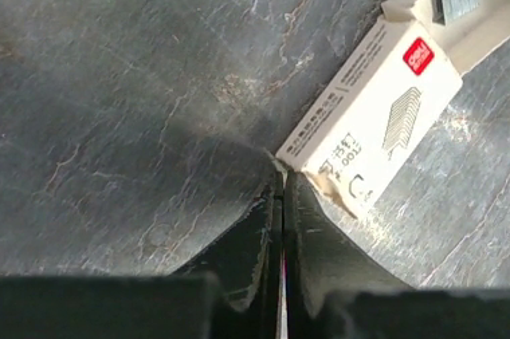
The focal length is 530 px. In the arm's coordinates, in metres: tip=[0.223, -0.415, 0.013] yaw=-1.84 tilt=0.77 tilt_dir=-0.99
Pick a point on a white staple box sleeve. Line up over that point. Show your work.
White staple box sleeve: at (391, 91)
Going straight down, the gripper lands at: (274, 180)
Error right in the image: about 0.028 m
Error up in the image: about 0.026 m
Image right, in the arm's axes = (cos(yaw), sin(yaw)) = (cos(-1.84), sin(-1.84)) = (-0.266, -0.964)
Image up, in the arm's axes = (-sin(yaw), cos(yaw)) = (0.964, -0.266)
Move = error right * image right + error up * image up = 0.028 * (-0.266, -0.964) + 0.026 * (0.964, -0.266) = (0.018, -0.034) m
Goal = tip + move = (0.223, -0.415) + (0.018, -0.034) = (0.241, -0.449) m
Distance to move = sqrt(0.018^2 + (-0.034)^2) = 0.038 m
Lined up before the move (within 0.02 m)? 0.038 >= 0.02, so no
